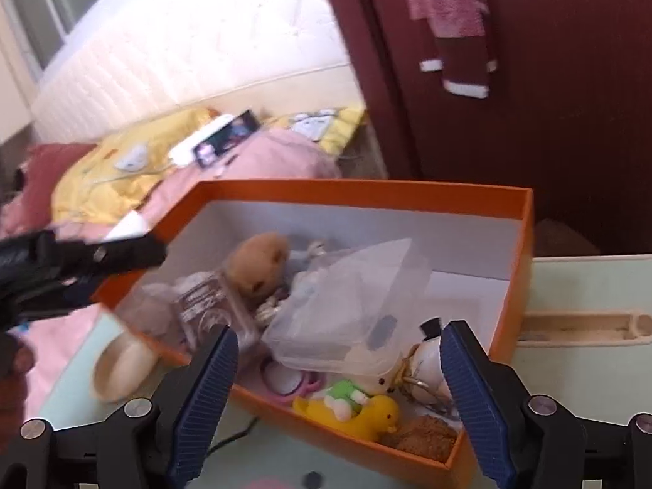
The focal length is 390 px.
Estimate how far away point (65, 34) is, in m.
1.03
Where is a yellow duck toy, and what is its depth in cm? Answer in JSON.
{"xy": [378, 415], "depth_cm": 14.6}
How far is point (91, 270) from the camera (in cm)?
15.4
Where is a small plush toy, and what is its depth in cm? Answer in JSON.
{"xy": [256, 262], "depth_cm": 24.2}
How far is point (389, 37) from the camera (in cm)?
60.7
